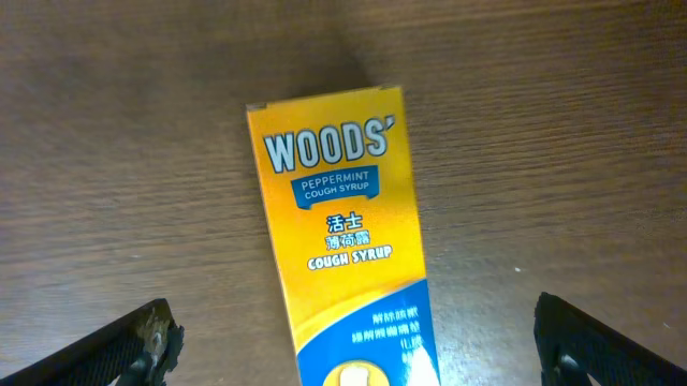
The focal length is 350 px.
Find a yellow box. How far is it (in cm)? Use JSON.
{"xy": [330, 138], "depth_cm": 12.3}
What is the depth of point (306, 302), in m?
0.13
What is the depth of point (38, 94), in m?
0.16
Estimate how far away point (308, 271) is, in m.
0.13
